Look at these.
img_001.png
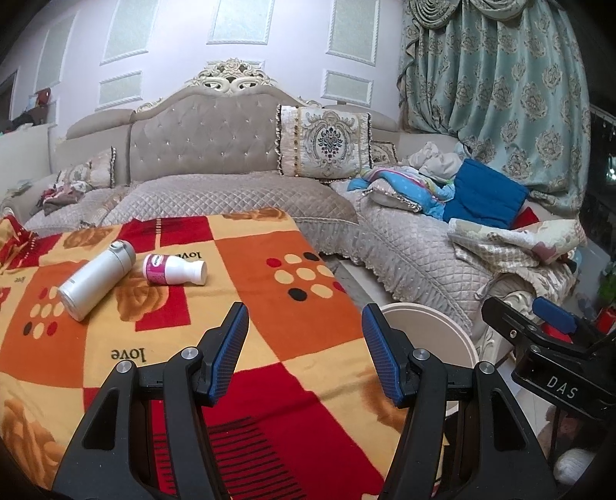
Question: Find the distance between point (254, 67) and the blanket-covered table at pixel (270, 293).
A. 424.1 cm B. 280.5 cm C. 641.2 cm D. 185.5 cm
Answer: D. 185.5 cm

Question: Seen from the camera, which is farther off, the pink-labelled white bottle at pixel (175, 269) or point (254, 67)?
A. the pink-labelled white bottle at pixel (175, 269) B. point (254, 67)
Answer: B. point (254, 67)

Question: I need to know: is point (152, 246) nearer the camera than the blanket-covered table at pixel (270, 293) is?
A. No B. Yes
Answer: A. No

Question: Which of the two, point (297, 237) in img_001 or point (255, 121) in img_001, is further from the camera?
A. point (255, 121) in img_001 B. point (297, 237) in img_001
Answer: A. point (255, 121) in img_001

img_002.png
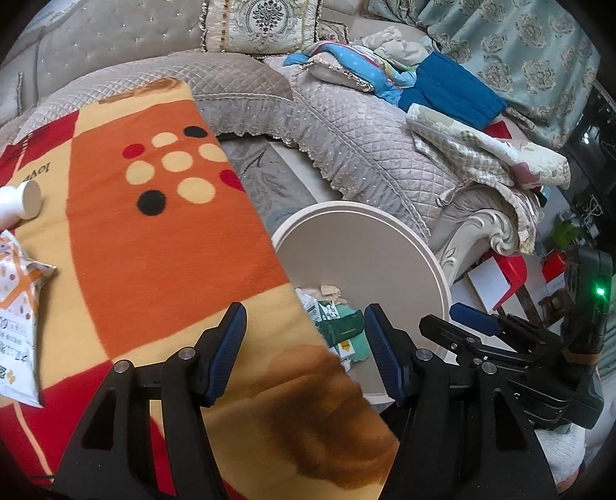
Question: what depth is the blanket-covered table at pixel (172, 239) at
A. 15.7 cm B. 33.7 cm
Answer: A. 15.7 cm

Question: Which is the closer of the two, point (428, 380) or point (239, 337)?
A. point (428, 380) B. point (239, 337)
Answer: A. point (428, 380)

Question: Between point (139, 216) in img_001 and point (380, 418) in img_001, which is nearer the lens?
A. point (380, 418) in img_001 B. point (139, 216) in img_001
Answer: A. point (380, 418) in img_001

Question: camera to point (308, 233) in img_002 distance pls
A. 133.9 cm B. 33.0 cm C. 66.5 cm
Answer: B. 33.0 cm

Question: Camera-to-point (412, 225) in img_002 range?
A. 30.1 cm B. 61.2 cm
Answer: B. 61.2 cm

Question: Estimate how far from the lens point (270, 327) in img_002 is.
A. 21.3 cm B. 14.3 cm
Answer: B. 14.3 cm

